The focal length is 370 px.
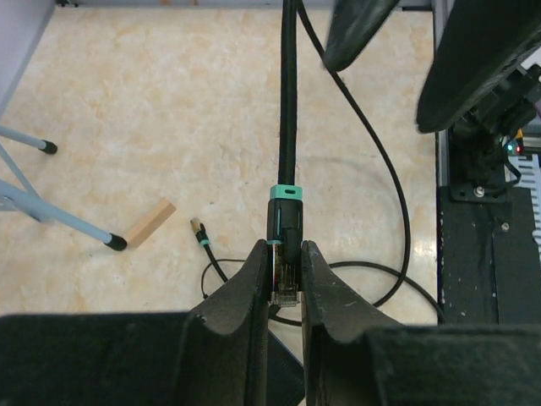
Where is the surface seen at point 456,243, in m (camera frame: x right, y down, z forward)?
(0.234, 0.050, 0.446)

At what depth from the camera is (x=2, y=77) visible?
66.1 centimetres

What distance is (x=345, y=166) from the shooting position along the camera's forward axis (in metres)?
0.510

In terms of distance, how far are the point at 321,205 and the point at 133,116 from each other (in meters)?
0.338

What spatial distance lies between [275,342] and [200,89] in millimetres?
406

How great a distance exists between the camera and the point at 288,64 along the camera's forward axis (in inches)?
5.69

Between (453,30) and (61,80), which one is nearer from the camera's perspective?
(453,30)

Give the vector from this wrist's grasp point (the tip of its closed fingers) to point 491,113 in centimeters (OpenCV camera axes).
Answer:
(23.1, -11.5, 23.0)

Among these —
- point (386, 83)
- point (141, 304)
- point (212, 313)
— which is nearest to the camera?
point (212, 313)

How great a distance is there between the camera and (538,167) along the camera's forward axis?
46.4 cm

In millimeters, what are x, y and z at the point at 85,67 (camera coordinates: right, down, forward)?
(-325, -239, 654)

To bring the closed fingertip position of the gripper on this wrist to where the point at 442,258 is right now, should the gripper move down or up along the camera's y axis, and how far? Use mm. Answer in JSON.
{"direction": "down", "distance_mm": 49}

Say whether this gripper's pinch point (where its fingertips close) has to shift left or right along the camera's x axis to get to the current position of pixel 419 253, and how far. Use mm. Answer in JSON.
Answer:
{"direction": "right", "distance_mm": 181}

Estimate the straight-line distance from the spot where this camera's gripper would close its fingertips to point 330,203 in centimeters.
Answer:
35.2

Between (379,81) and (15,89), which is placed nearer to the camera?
(379,81)

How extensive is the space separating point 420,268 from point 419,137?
0.189 m

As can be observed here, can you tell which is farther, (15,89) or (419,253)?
(15,89)

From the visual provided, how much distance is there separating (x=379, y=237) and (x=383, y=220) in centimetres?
2.4

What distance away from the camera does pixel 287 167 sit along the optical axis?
135 mm

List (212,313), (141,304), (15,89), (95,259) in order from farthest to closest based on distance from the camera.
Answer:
(15,89)
(95,259)
(141,304)
(212,313)

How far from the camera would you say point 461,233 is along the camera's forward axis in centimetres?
44.9

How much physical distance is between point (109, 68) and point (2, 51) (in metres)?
0.199

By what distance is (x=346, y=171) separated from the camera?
1.665 feet

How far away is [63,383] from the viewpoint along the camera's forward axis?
3.1 centimetres

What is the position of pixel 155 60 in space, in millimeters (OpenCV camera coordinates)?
(-198, -246, 636)

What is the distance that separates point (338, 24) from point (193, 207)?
0.439 meters

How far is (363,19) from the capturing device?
3.84 inches
